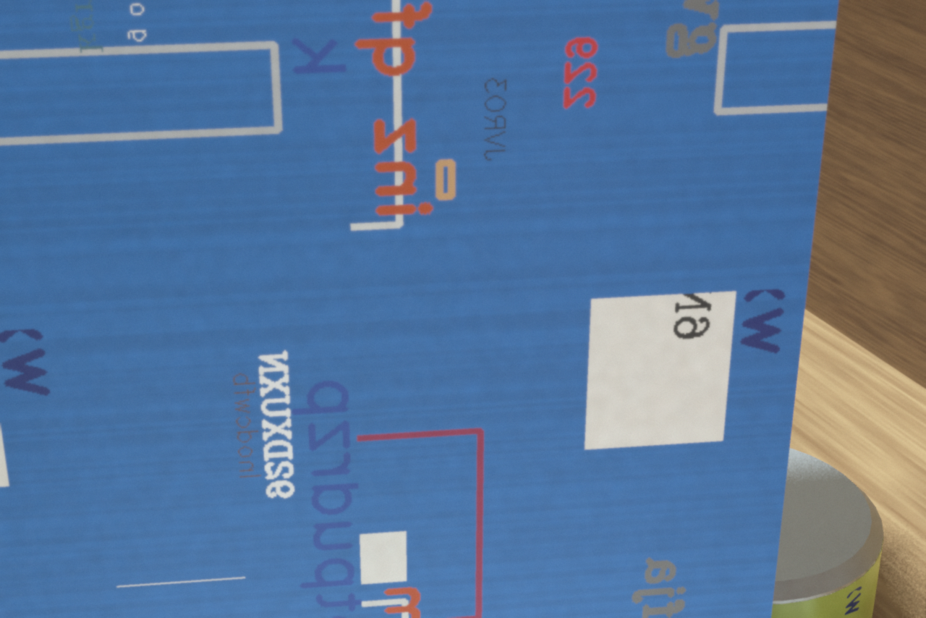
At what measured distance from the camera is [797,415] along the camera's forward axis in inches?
24.94

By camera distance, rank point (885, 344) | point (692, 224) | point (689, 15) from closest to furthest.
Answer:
point (689, 15) < point (692, 224) < point (885, 344)

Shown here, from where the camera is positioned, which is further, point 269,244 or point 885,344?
point 885,344

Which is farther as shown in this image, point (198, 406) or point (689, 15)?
point (198, 406)

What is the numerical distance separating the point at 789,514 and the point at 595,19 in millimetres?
225

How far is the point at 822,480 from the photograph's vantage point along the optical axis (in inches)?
20.89

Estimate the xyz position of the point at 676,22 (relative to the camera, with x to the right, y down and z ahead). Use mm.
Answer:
(43, -58, 340)

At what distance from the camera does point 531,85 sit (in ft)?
1.123

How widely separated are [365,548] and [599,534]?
0.179 feet

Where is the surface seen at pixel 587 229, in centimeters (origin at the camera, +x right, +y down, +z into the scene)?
(2.6, -1.7, 35.9)

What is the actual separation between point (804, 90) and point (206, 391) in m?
0.142

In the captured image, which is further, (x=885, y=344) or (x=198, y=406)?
(x=885, y=344)

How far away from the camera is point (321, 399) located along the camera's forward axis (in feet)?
1.214

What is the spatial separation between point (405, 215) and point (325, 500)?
0.236ft

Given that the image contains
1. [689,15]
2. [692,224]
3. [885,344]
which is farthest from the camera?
[885,344]

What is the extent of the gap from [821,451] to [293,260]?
0.312 meters

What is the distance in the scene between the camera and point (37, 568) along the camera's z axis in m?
0.381

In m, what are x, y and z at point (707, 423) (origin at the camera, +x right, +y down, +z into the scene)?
(0.056, 0.026, 0.385)

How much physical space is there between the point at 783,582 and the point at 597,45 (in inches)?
8.07

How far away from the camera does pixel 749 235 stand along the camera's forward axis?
36.4 centimetres

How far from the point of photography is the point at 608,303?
368 millimetres

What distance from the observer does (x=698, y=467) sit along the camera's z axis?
0.391 m

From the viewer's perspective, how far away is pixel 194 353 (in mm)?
361
